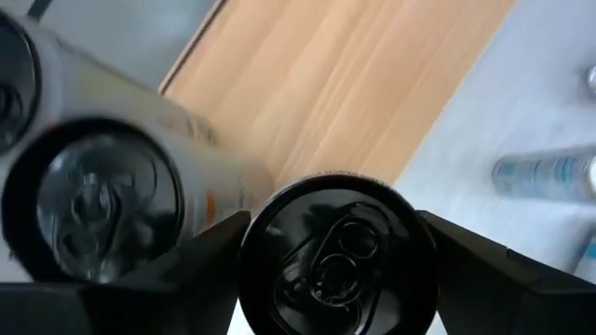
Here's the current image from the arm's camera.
whats closer to the camera point column 531, row 151 or point column 6, row 115
point column 6, row 115
How much further away from here is point column 104, row 101 than point column 457, row 248 in centimetres? Just the number.
3.3
Give the depth of the dark-topped soda can at column 341, row 257 relative to the camera. Give it in centimetres. Just the number.
8.8
